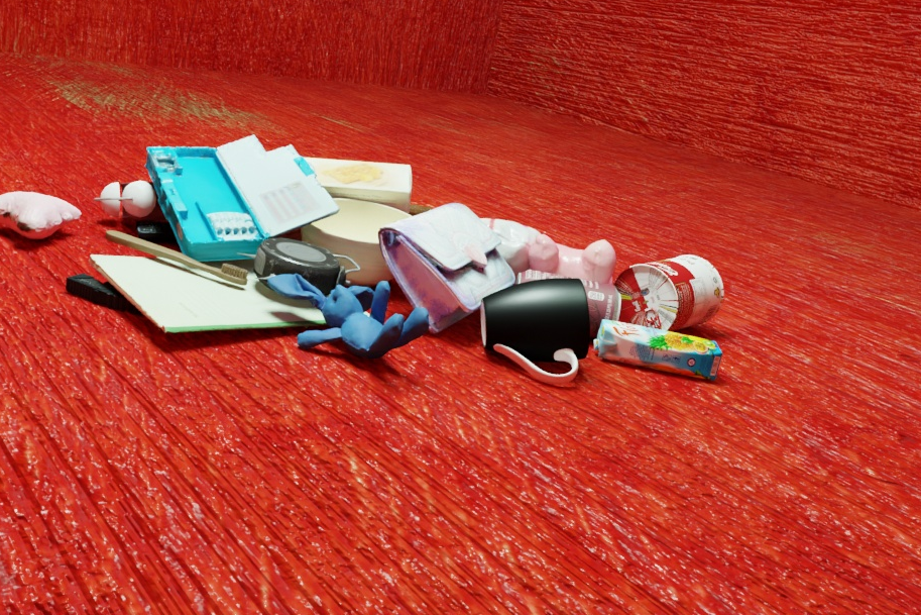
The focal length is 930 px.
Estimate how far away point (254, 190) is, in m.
1.073
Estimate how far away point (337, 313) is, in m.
0.860
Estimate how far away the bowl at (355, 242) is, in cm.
110.6
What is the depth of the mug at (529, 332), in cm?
93.0
